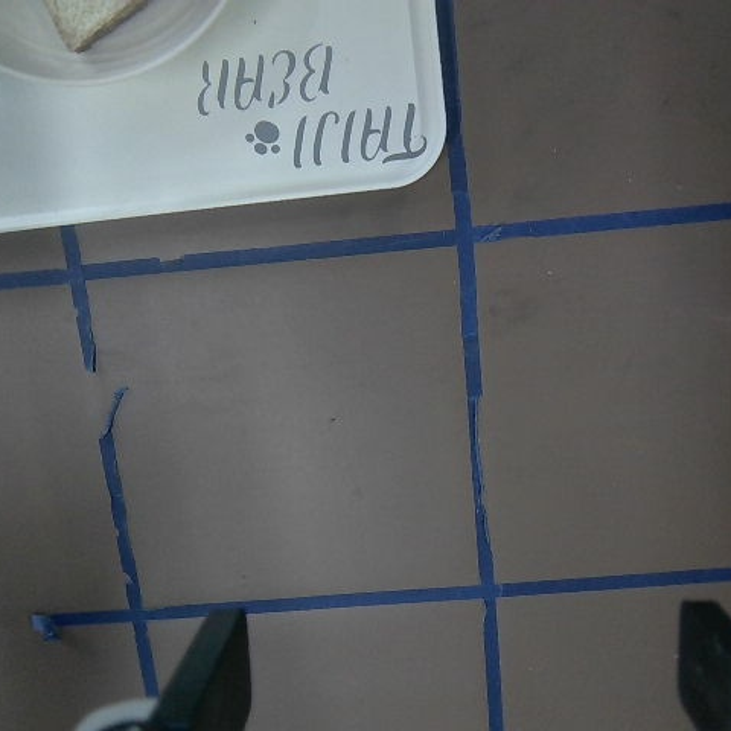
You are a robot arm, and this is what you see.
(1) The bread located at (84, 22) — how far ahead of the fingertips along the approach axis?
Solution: 11.0 in.
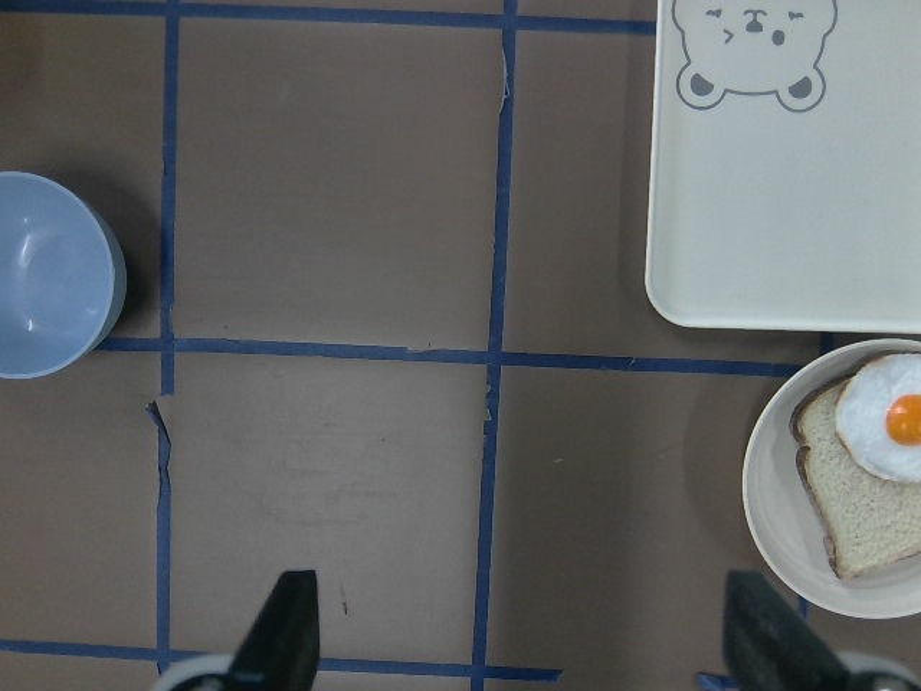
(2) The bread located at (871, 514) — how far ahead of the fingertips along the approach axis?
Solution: 12.1 in.
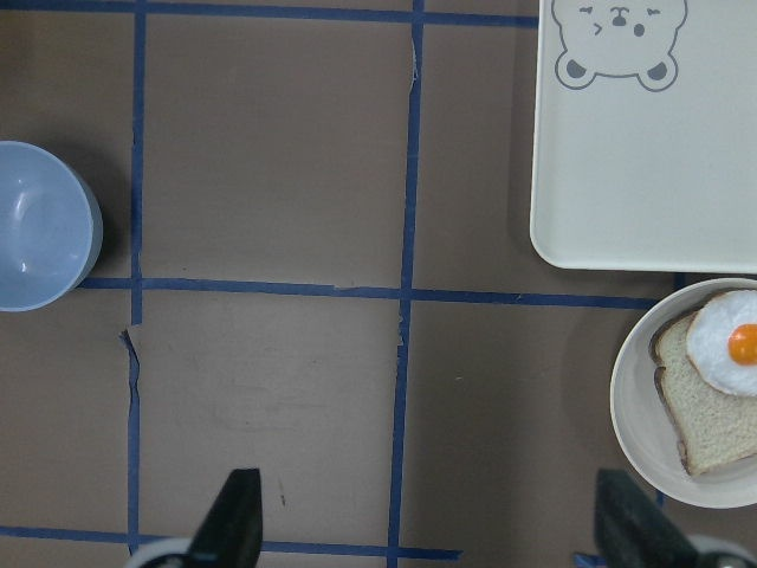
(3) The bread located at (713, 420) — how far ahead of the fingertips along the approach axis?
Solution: 12.1 in.
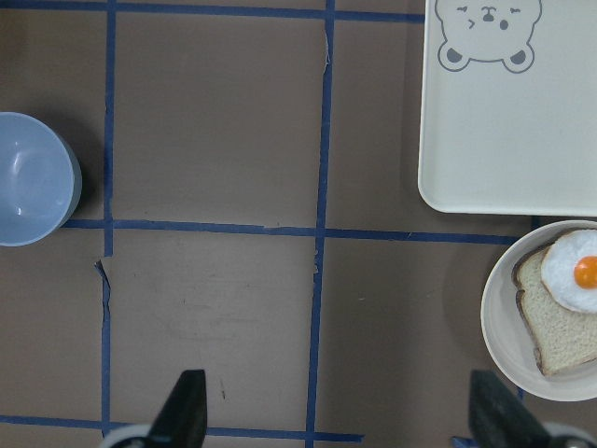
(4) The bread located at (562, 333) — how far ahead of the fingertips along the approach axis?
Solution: 12.1 in.
